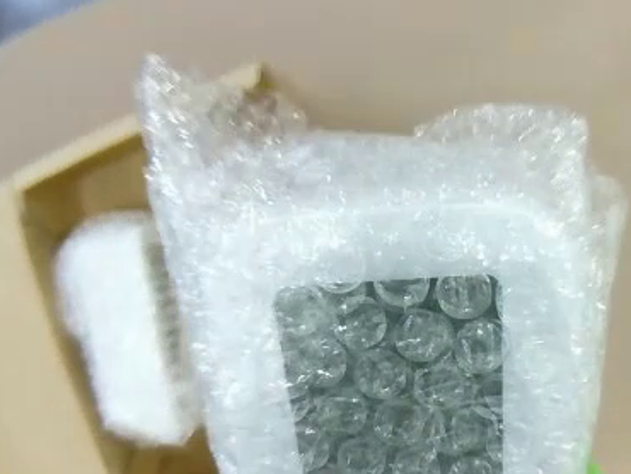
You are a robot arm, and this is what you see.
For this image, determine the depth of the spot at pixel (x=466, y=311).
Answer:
Approximately 9.9 cm.
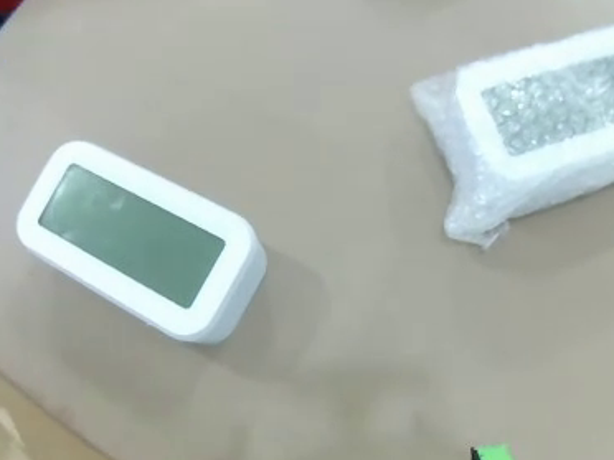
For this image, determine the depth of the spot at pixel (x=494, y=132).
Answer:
Approximately 29.6 cm.
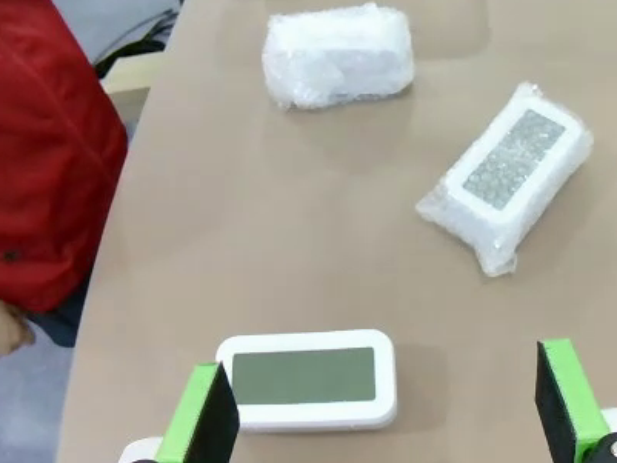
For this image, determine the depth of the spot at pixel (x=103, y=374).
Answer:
Approximately 48.7 cm.
